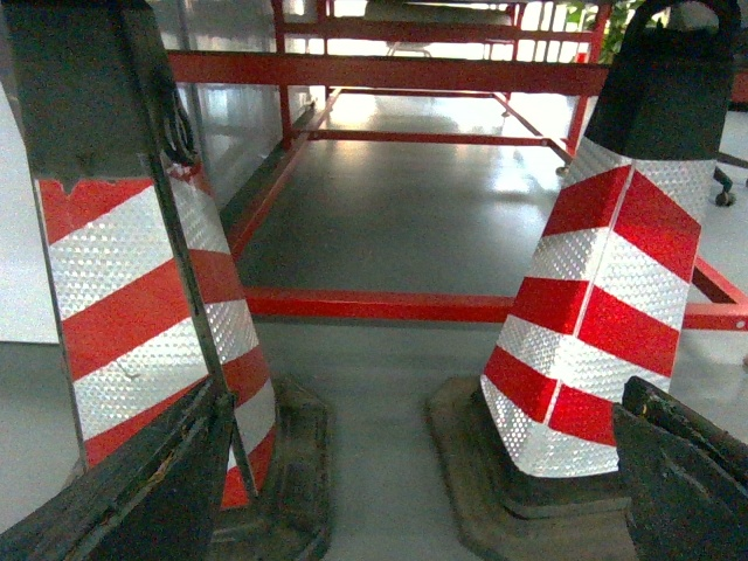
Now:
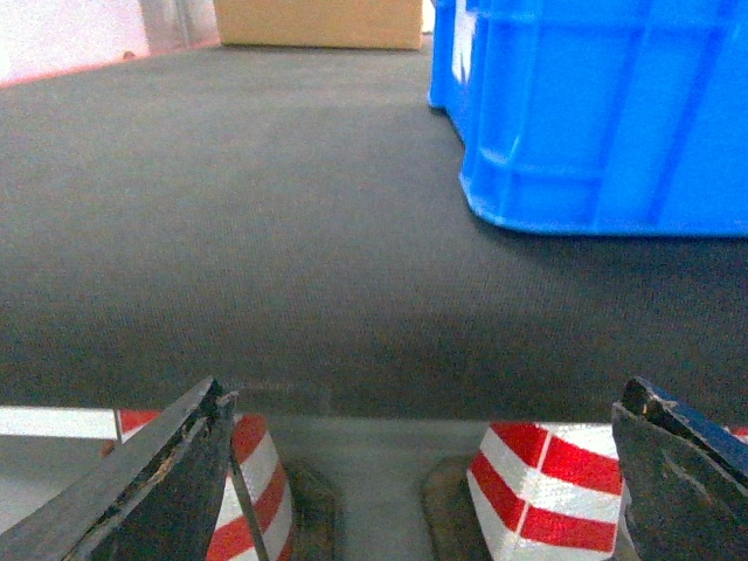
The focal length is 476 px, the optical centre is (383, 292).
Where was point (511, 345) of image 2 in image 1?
out of view
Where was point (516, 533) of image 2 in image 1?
[543, 424]
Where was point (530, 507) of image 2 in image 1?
[562, 388]
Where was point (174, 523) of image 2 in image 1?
on the gripper
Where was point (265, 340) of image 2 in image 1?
out of view
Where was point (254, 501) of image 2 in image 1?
[222, 357]
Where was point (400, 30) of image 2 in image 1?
out of view
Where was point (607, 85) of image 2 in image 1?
out of view
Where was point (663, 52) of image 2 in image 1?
out of view
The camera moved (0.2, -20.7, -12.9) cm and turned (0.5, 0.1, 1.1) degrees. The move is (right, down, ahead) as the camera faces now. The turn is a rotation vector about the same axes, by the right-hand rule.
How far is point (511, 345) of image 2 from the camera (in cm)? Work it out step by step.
In image 1: out of view, so can't triangulate
Depth ≈ 18.8 cm
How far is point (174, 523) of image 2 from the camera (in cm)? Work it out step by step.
In image 1: it moves with the camera, so can't triangulate
Depth ≈ 7.5 cm
